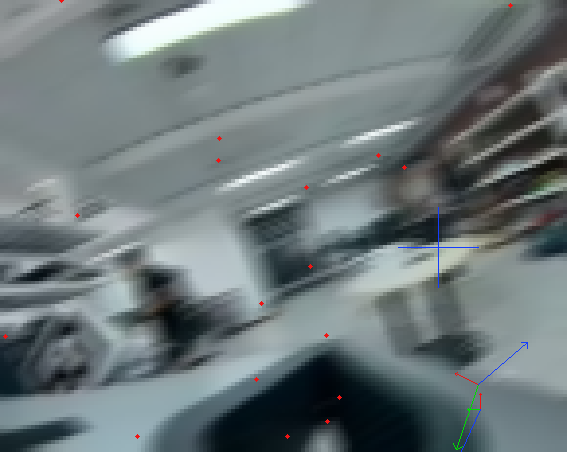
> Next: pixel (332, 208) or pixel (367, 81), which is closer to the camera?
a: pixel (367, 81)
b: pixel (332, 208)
a: pixel (367, 81)
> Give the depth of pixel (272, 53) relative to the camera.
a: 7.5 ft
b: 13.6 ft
a: 7.5 ft
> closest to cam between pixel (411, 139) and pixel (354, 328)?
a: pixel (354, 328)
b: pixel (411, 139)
a: pixel (354, 328)
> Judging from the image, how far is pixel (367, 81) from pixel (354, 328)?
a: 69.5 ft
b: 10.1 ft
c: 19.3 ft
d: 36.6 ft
b: 10.1 ft
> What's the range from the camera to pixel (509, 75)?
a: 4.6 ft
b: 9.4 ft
b: 9.4 ft
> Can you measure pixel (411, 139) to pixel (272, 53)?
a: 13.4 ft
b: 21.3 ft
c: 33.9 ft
a: 13.4 ft
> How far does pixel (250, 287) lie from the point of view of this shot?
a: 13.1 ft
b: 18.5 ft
b: 18.5 ft
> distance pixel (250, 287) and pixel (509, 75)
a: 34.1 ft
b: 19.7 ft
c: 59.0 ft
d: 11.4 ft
b: 19.7 ft
